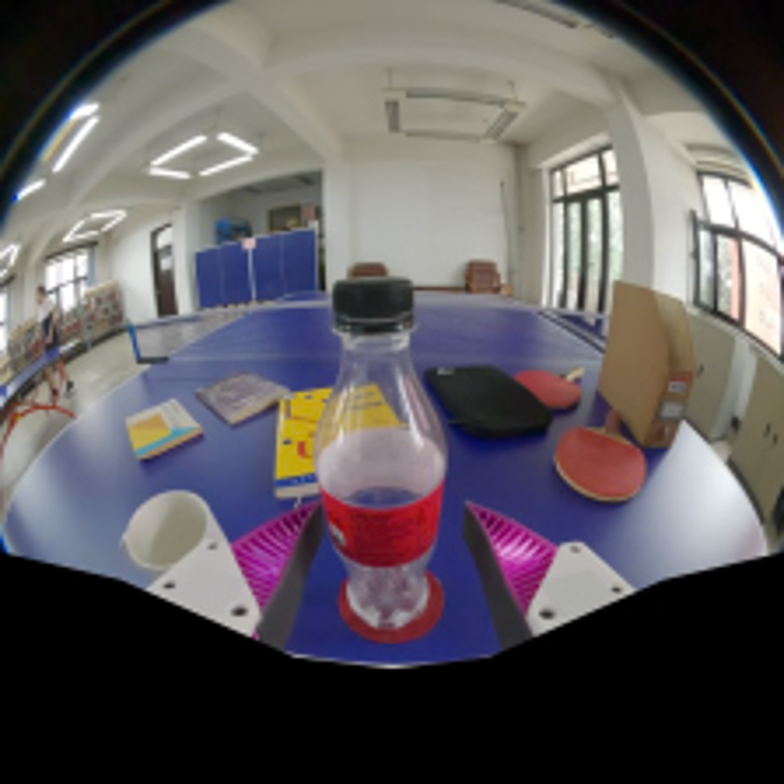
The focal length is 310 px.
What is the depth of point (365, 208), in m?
5.243
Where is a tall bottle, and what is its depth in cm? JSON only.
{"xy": [379, 449], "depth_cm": 11.6}
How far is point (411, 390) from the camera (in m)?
0.120
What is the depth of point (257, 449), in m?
0.425
